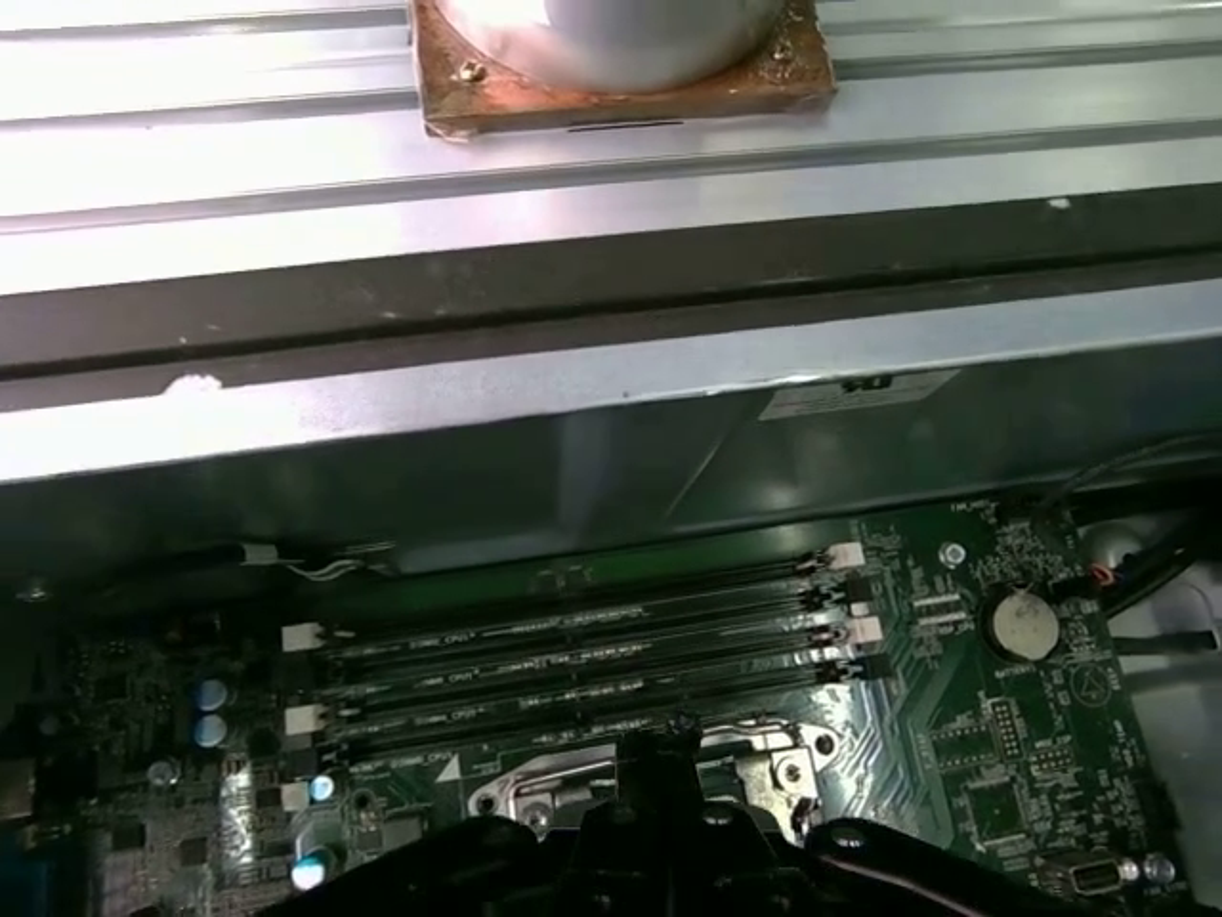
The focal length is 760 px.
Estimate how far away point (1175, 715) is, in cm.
24.0
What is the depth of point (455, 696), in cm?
20.9
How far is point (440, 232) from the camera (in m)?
0.266
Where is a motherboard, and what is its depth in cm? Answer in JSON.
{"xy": [902, 669], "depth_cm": 22.2}
